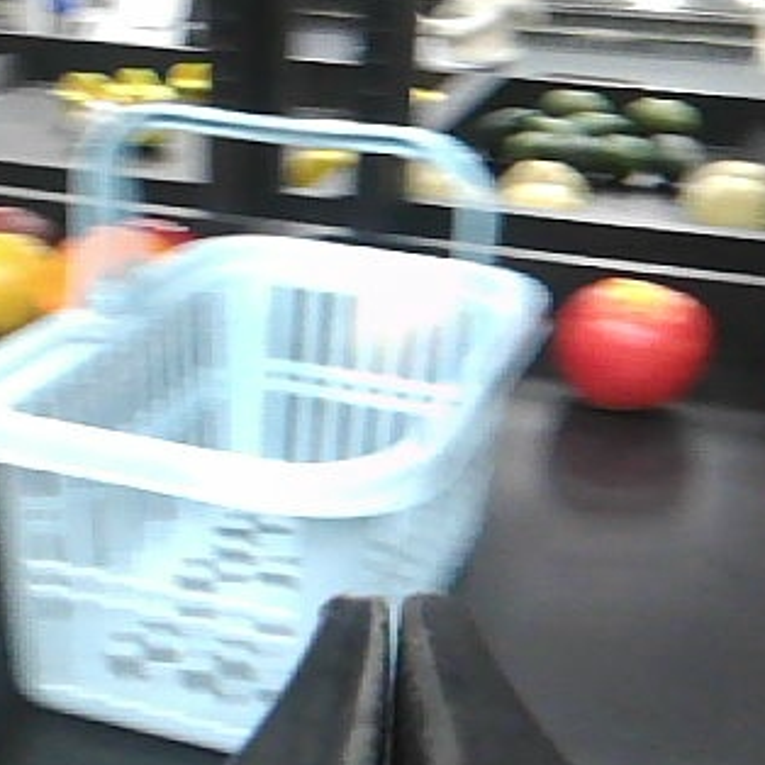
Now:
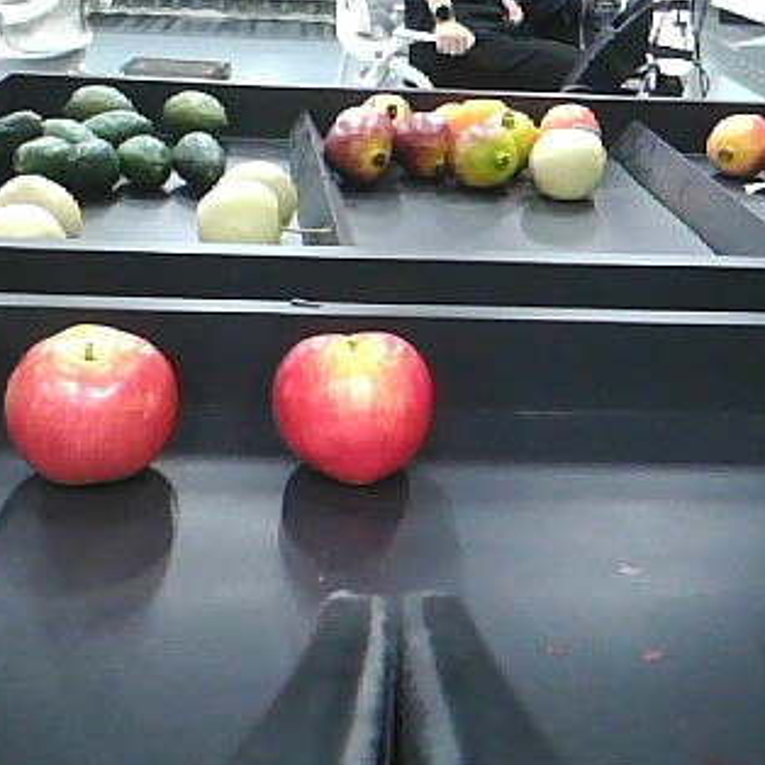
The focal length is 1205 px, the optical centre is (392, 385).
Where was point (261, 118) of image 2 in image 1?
[719, 125]
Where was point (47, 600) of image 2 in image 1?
[599, 488]
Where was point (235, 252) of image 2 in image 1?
[734, 234]
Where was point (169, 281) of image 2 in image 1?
[671, 255]
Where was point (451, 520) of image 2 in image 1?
out of view
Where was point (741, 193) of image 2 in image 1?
out of view
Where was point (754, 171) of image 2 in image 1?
out of view
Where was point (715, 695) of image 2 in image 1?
out of view
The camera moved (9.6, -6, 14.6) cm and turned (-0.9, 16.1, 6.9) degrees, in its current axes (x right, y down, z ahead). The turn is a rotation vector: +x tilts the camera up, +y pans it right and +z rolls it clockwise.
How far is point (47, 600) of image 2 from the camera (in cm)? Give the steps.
In image 1: (599, 488)
Lens distortion: small
Corrected for the turn = (599, 488) rotated by (0.9, -16.1, -6.9) degrees = (268, 463)
Disparity in x = 268 − 47 = 221 px
Pixels from centre = 268 − 392 = -124 px
Depth = (focal length × move right − pixels from centre × move ahead) ÷ disparity = (1205 × 9.6 − (-124) × 14.6) ÷ 221 = (11568 − (-1810.4)) ÷ 221 = 13378.4 ÷ 221 = 60.5 cm
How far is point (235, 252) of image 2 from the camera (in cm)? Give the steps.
In image 1: (734, 234)
Lens distortion: small
Corrected for the turn = (734, 234) rotated by (0.9, -16.1, -6.9) degrees = (367, 202)
Disparity in x = 367 − 235 = 132 px
Pixels from centre = 367 − 392 = -25 px
Depth = (focal length × move right − pixels from centre × move ahead) ÷ disparity = (1205 × 9.6 − (-25) × 14.6) ÷ 132 = (11568 − (-365)) ÷ 132 = 11933 ÷ 132 = 90.4 cm
